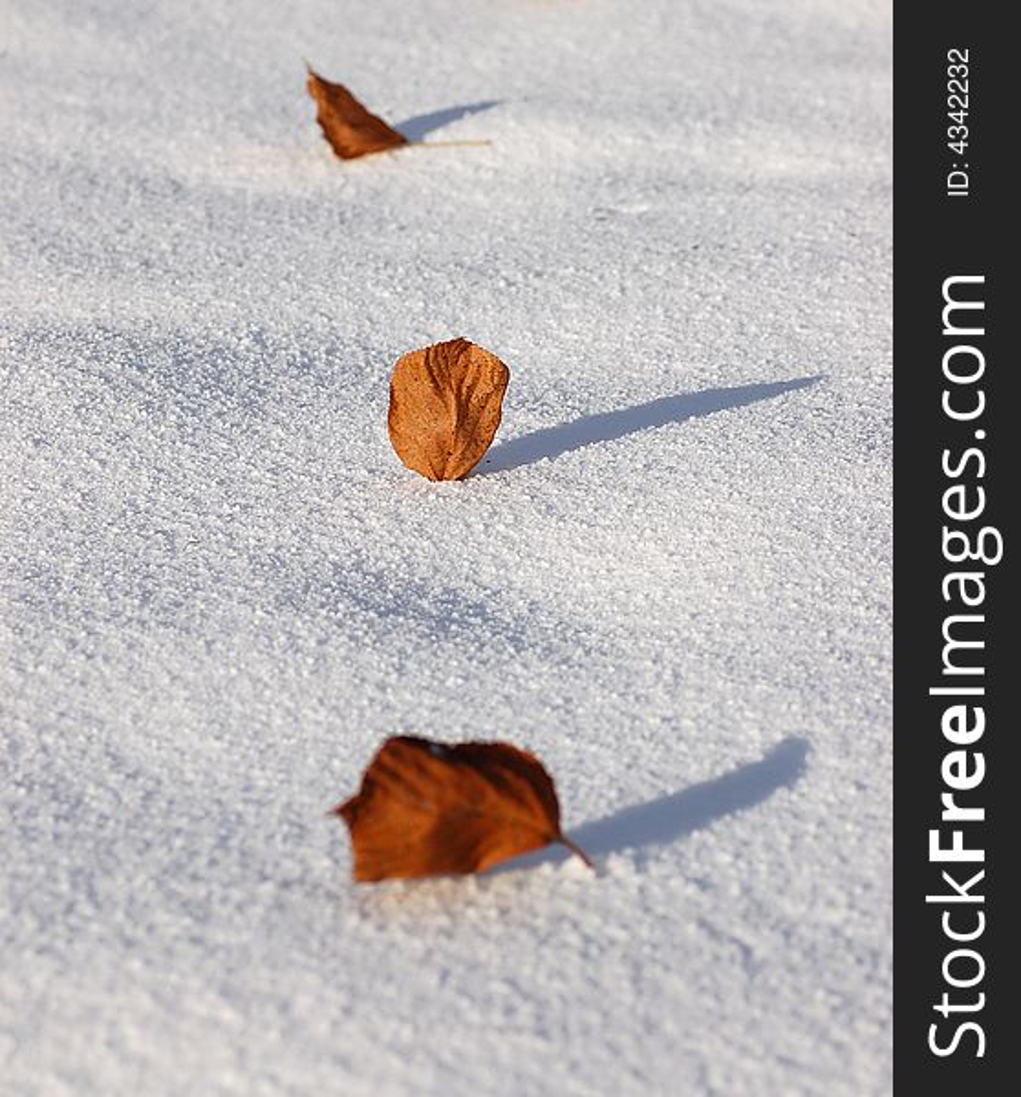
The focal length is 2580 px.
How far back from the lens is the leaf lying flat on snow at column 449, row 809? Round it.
roughly 27 inches
